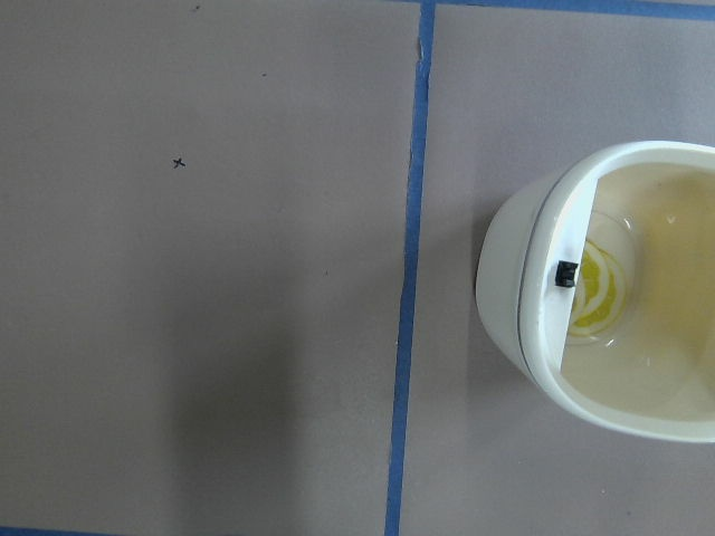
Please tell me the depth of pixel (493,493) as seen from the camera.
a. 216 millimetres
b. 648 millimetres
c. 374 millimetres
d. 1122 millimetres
c
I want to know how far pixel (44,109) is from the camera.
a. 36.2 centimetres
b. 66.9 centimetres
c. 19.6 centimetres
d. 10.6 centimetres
a
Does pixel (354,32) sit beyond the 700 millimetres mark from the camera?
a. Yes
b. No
b
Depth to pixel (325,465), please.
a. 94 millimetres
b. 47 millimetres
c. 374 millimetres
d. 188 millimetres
c
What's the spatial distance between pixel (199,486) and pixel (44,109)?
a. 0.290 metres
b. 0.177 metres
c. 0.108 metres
a
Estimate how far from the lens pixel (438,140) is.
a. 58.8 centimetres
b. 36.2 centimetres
b
